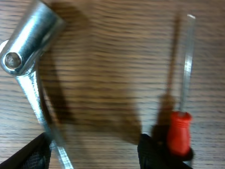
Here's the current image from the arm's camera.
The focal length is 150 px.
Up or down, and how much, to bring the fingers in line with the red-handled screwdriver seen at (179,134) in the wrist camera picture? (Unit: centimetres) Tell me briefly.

You need 1.1 centimetres up.

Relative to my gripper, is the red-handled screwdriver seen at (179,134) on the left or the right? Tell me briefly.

Looks like right.

